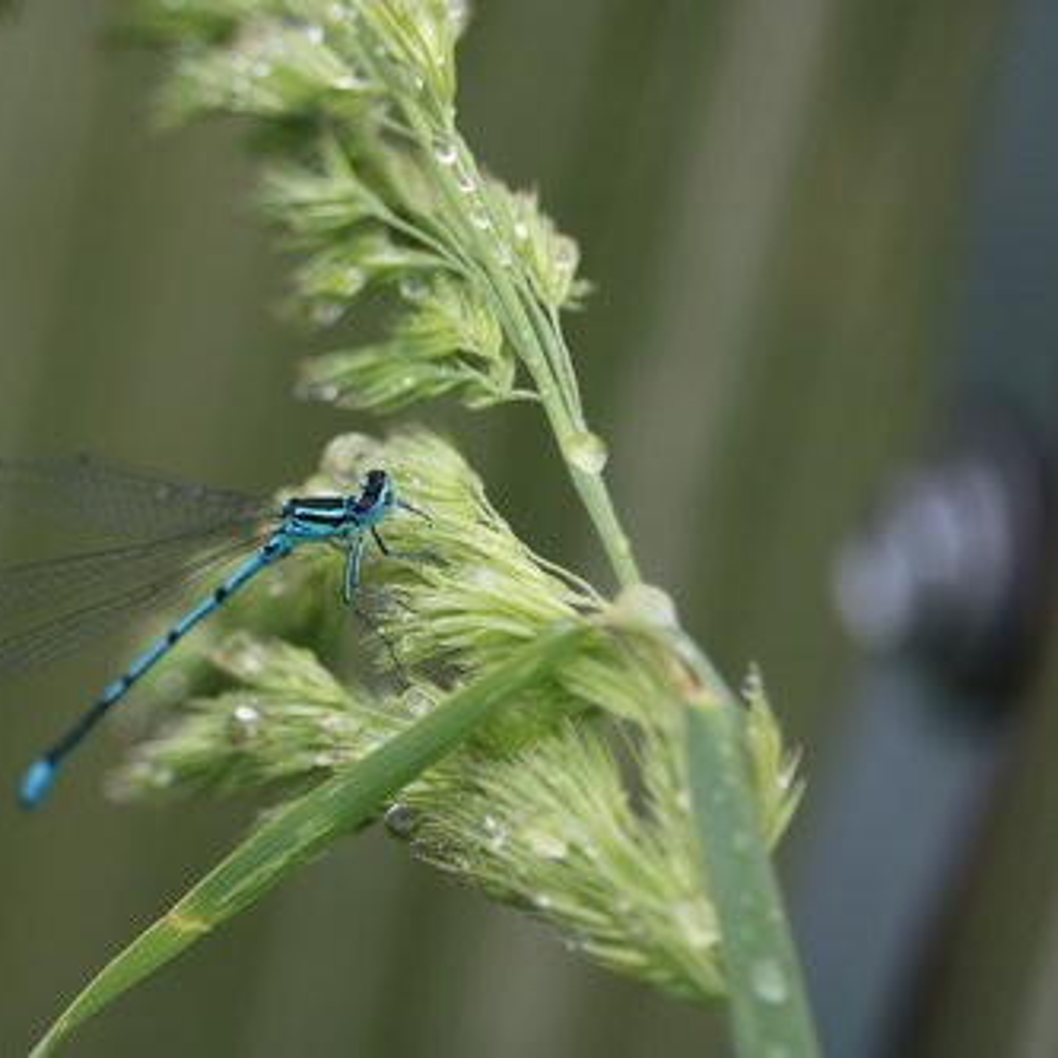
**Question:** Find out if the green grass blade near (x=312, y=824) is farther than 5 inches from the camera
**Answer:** Yes.

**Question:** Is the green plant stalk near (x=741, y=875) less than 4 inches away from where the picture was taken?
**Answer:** No.

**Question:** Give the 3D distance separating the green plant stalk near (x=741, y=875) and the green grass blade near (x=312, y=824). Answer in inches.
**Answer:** 1.3 inches.

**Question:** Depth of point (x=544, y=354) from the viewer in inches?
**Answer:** 9.7 inches.

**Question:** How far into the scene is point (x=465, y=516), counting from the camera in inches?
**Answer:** 9.9 inches.

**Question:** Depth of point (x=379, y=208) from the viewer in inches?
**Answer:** 10.5 inches.

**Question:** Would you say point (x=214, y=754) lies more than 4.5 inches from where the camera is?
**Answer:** Yes.

